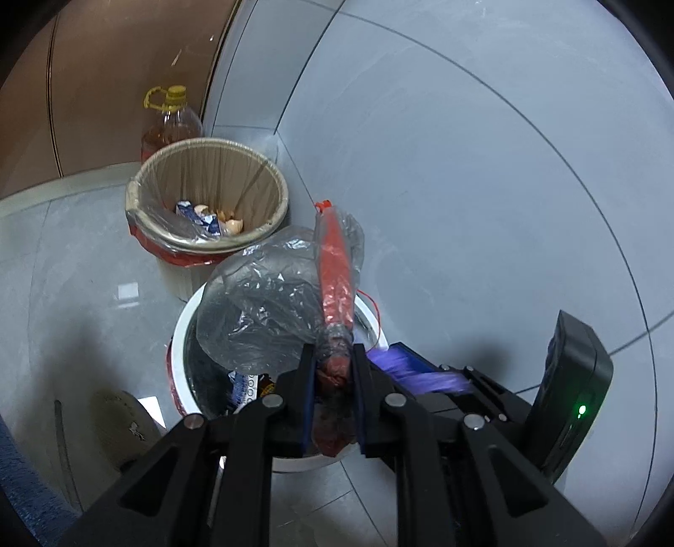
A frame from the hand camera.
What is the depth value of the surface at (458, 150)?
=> Its depth is about 20.4 centimetres.
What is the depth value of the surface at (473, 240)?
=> Its depth is about 21.4 centimetres.
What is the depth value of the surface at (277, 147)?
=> Its depth is about 49.0 centimetres.
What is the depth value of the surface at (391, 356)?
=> Its depth is about 18.3 centimetres.
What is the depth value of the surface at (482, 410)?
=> Its depth is about 14.3 centimetres.
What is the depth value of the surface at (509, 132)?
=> Its depth is about 15.6 centimetres.
